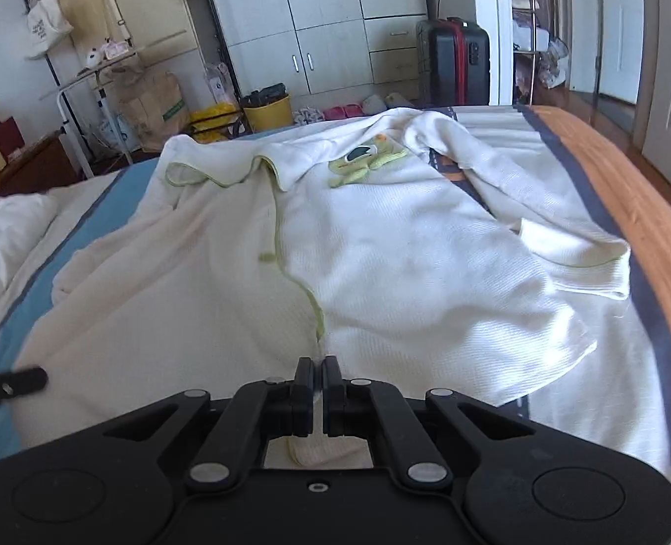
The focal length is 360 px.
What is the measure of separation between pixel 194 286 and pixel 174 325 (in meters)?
0.048

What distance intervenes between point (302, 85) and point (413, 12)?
2.521ft

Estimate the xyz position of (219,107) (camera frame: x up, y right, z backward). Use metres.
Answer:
(0.907, -0.624, -1.802)

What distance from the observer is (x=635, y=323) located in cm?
23.5

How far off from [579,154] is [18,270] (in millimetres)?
967

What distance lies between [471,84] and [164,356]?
132.0 centimetres

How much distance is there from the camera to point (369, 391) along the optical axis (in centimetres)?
9.5

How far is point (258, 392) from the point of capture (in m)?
0.089

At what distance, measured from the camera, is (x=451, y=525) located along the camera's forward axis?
0.142 feet

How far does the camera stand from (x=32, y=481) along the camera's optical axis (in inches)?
1.55

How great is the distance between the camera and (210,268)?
357 mm

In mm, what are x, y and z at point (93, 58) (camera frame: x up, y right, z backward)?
(881, -962, -1067)

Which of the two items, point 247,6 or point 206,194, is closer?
point 206,194

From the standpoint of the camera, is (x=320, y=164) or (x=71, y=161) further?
(x=71, y=161)

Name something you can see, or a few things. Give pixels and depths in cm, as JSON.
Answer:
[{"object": "cream waffle-knit garment", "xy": [397, 257], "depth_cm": 33.1}, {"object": "yellow bucket", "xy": [269, 111], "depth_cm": 158.8}, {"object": "black suitcase", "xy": [454, 64], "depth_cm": 110.9}]

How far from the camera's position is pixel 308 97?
1.894 meters

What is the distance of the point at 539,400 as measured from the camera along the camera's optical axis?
0.220 metres

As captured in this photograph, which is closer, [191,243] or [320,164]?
[191,243]
